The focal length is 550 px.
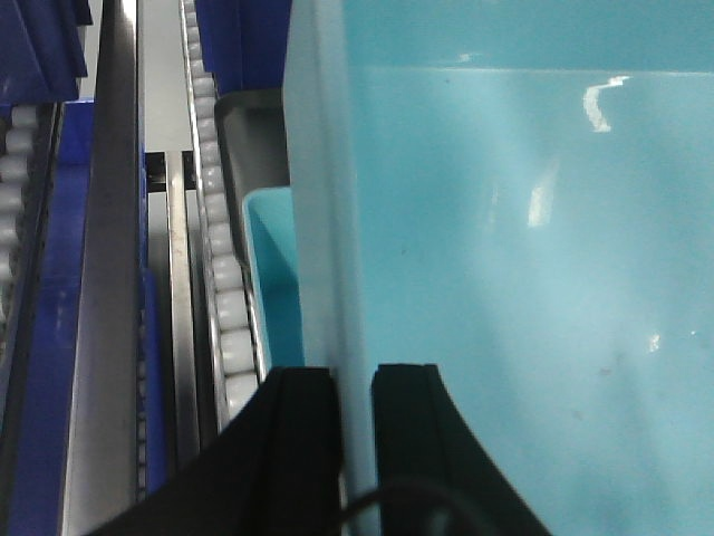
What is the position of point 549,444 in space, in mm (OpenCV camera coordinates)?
(72, 70, 194)

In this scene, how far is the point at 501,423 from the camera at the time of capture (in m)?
0.194

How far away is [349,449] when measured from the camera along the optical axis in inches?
3.68

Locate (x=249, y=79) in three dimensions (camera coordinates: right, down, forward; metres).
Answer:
(-0.097, -0.168, 0.566)

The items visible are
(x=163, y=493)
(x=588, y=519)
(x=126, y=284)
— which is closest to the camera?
(x=163, y=493)

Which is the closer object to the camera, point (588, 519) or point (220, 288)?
point (588, 519)

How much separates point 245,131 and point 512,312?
0.398 metres

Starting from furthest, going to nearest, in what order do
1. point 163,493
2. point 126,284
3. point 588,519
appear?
point 126,284 > point 588,519 > point 163,493

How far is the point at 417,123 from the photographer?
8.85 inches

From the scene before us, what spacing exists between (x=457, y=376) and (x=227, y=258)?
0.311m

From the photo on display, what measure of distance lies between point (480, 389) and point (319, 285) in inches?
3.51

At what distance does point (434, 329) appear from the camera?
20.1 centimetres

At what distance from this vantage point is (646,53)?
0.734ft

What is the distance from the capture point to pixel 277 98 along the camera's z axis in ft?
1.830

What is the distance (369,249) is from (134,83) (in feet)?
1.470

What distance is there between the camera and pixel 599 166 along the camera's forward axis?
0.221m

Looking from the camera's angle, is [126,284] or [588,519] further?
[126,284]

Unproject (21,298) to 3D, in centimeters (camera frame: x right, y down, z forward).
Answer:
(-25.7, 4.3, 44.3)

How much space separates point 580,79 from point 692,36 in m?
0.045

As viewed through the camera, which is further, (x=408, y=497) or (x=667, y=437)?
(x=667, y=437)

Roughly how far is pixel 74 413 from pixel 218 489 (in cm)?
31.9

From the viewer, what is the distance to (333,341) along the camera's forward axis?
119mm

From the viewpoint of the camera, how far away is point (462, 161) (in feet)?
0.718
